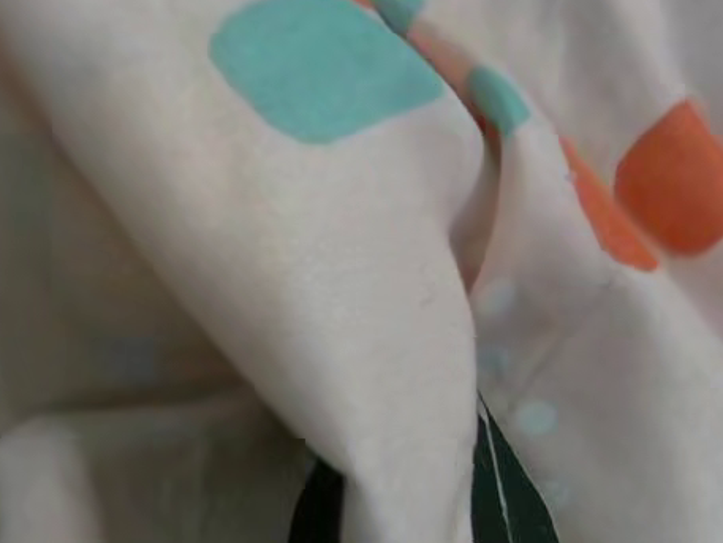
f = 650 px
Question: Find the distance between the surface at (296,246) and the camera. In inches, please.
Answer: around 2.4 inches

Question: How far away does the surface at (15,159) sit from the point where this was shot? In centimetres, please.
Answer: around 7.5 centimetres

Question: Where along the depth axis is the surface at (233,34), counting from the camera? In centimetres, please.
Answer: around 7.3 centimetres

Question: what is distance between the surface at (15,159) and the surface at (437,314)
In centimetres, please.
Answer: around 5.1 centimetres

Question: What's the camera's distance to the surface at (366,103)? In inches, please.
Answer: around 3.0 inches

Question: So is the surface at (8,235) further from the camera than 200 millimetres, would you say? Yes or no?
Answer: no

